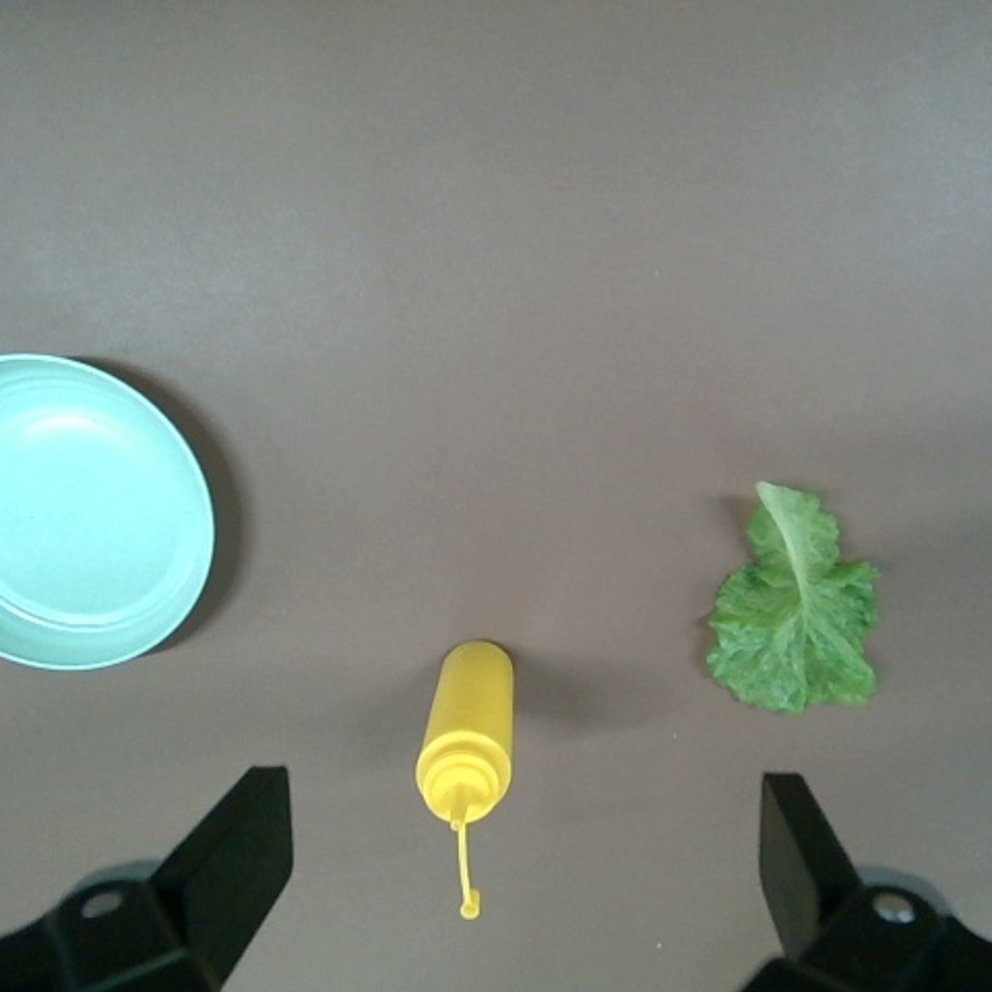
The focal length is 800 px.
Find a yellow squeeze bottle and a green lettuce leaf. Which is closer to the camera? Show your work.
Yellow squeeze bottle: pixel (463, 769), depth ~ 39.0 cm
Green lettuce leaf: pixel (794, 618), depth ~ 50.8 cm
Comparison: 39.0 < 50.8
Closer: yellow squeeze bottle
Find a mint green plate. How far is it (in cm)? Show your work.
Pixel: (65, 494)
Edge pixels: (67, 360), (67, 668)
Size in pixels = 668 - 360 = 308 px
Physical size ~ 19.6 cm
Depth = focal length * physical size / size in pixels = 800 * 19.6 / 308 = 50.9 cm
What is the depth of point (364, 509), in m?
0.512
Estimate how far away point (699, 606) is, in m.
0.531
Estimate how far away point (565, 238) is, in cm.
47.8
